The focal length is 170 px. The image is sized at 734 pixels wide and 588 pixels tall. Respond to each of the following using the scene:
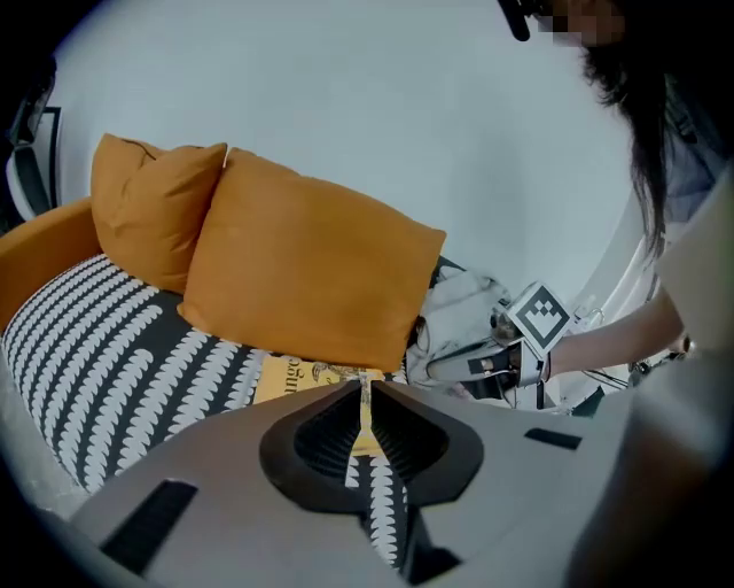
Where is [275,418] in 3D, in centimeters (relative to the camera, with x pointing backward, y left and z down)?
(-5.9, 3.8, 5.1)

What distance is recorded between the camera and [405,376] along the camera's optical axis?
42.6 cm

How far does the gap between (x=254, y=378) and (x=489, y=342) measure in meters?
0.39

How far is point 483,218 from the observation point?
44.4cm

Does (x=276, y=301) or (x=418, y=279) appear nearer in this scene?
(x=276, y=301)

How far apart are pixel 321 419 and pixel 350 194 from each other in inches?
13.79

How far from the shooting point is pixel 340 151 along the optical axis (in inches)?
14.00

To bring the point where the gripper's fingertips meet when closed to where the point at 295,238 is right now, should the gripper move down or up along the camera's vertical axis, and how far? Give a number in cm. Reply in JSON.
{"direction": "up", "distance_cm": 15.1}

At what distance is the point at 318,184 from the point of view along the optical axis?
11.13 inches

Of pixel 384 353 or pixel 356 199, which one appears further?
pixel 384 353

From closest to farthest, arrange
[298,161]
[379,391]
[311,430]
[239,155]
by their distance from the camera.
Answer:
[311,430] < [379,391] < [239,155] < [298,161]

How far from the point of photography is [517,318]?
161 mm

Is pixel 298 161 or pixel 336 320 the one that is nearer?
pixel 336 320

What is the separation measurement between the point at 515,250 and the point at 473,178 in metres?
0.31

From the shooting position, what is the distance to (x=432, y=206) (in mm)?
432

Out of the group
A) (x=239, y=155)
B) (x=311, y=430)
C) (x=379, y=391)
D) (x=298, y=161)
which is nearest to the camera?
(x=311, y=430)

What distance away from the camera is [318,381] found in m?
0.28

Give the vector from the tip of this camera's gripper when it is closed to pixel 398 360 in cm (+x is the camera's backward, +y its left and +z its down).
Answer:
(-29.3, -6.8, 9.9)

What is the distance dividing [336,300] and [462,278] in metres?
0.37

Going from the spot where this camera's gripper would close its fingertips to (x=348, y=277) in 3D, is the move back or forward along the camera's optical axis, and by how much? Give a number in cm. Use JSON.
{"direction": "forward", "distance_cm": 19.4}

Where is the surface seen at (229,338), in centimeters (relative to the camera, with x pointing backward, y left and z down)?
(-27.9, 26.6, 7.9)

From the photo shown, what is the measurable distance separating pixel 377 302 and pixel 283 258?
7.40 inches

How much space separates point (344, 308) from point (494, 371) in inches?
9.89

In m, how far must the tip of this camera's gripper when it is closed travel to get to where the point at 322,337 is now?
0.22

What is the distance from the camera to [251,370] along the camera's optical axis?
27.3 cm

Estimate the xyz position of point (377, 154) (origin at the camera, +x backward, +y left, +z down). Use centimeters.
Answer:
(-36.3, -2.6, -36.2)

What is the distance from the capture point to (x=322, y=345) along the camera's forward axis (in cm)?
31.8
